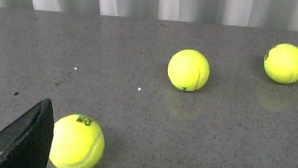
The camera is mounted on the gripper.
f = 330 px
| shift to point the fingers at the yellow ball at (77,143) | 0.094 m to the left, 0.206 m down |
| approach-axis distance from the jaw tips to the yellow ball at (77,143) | 0.182 m |
